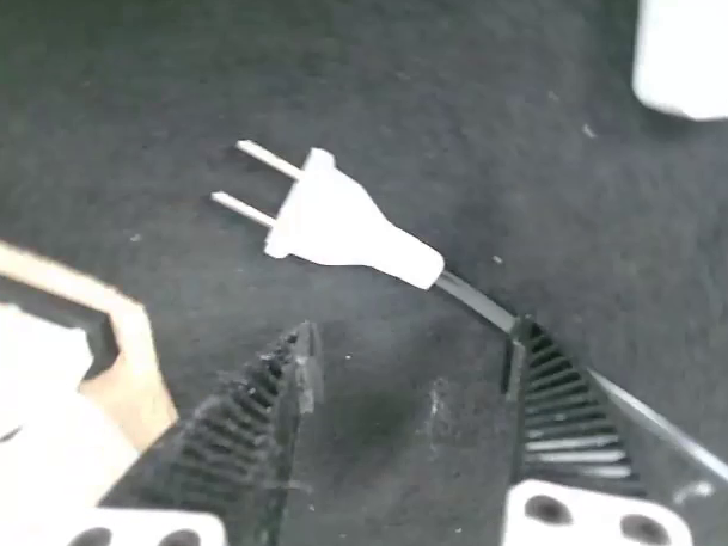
pixel (341,419) depth (from camera) (inches) = 6.1
measured distance the loose white two-prong plug at (342,222) to pixel (390,143) (inches) = 0.8
pixel (459,327)–pixel (417,290) distance (inches) = 0.7
viewer distance to the loose white two-prong plug at (342,222) (inches) = 5.0
pixel (476,154)–pixel (362,349) distance (inches) = 2.3
pixel (417,290) camera distance (inches) = 5.5
pixel (341,419)–pixel (588,54) distance (inches) = 4.4
